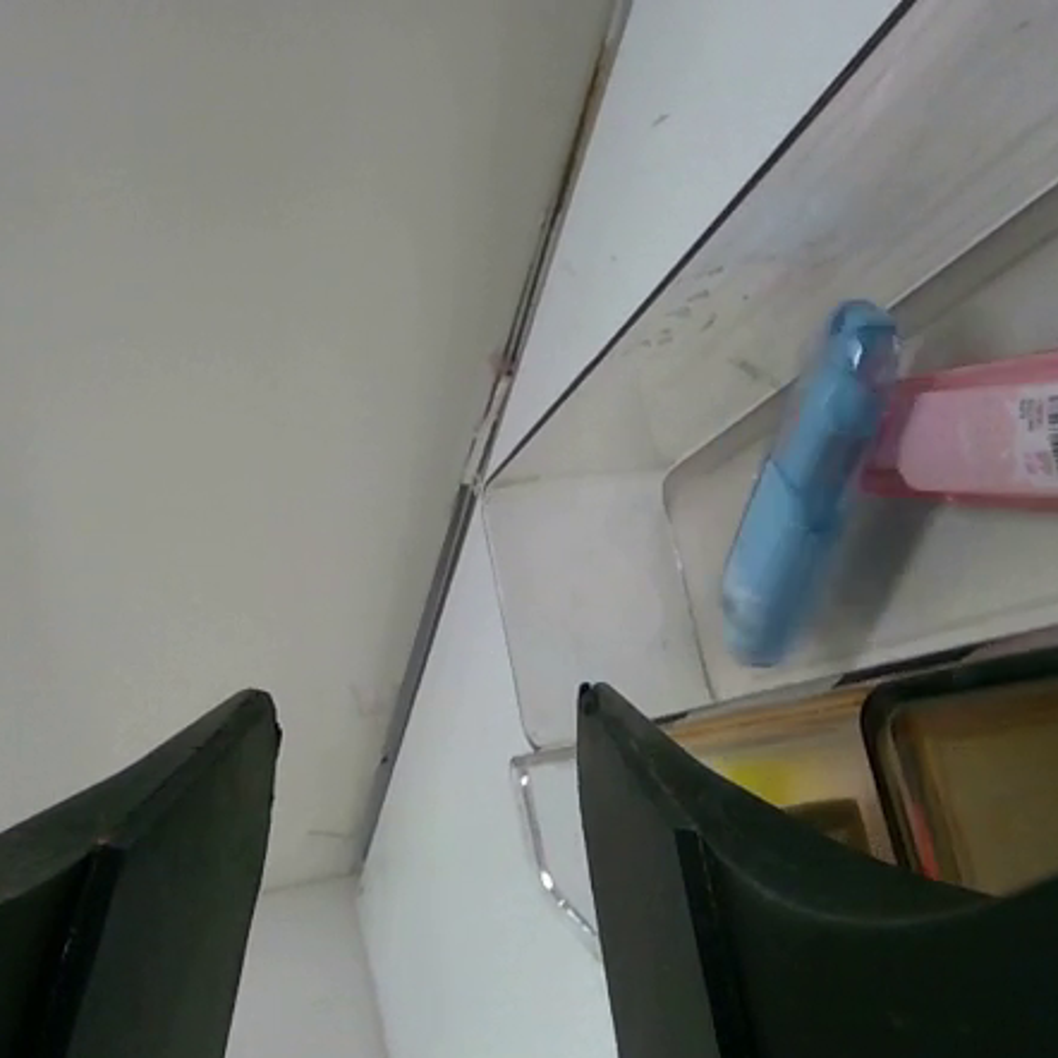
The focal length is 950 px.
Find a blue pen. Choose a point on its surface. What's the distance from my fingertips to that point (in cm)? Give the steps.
Where the fingertips would meet: at (426, 703), depth ≈ 14.9 cm
Blue pen: at (798, 503), depth ≈ 19.3 cm
Ahead = object depth − fingertip depth = 19.3 − 14.9 = 4.4 cm
Right of the fingertips ≈ 7.4 cm
Down from the fingertips ≈ -3.5 cm
Distance = √(ahead² + right² + down²) = √(4.4² + 7.4² + (-3.5)²) = 9.3 cm
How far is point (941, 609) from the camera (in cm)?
18.8
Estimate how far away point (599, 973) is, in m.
0.390
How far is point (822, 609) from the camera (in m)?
0.223
